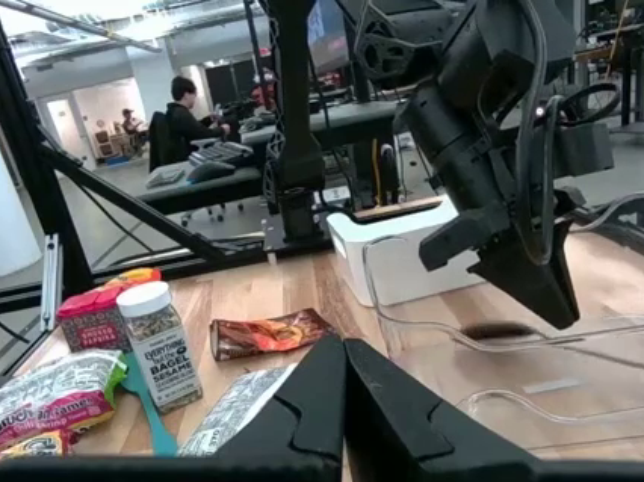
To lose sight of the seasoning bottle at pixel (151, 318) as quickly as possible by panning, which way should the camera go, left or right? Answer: Right.
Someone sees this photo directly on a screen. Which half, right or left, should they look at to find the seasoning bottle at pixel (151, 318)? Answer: Left.
